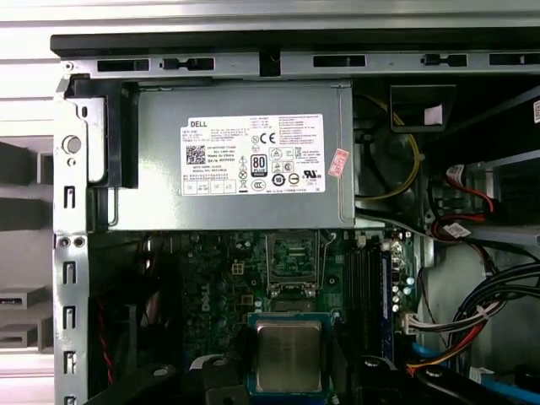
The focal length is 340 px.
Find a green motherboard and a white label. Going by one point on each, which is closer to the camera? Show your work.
Green motherboard: pixel (216, 279), depth: about 32.1 cm
White label: pixel (245, 156), depth: about 18.1 cm
Depths: 18.1 < 32.1
Closer to the camera: white label
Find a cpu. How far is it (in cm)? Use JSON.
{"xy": [288, 355], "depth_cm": 15.1}
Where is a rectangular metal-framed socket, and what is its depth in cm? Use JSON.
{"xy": [294, 254], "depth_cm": 32.2}
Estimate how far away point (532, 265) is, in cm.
25.1
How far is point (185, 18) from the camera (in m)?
0.34
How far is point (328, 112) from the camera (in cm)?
18.1
